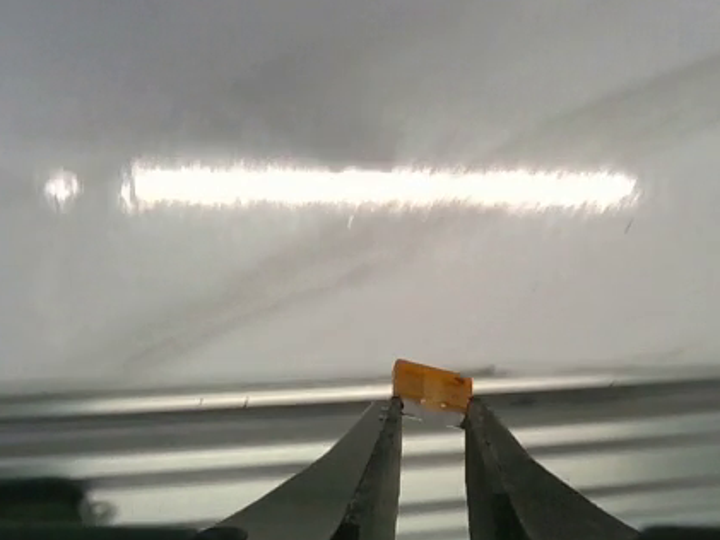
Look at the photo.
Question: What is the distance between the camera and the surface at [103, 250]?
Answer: Around 20.7 cm.

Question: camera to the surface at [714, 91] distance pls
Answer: Somewhere near 19.6 cm.

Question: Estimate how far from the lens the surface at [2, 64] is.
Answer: I'd estimate 18.0 cm.

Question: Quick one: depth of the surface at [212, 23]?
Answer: It's roughly 17.8 cm from the lens.

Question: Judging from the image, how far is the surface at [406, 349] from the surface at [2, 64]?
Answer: About 14.2 cm.

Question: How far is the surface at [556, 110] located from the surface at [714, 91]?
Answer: About 5.0 cm apart.

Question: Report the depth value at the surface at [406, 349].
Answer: 23.5 cm from the camera.

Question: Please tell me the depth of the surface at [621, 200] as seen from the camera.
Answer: Depth: 21.2 cm.

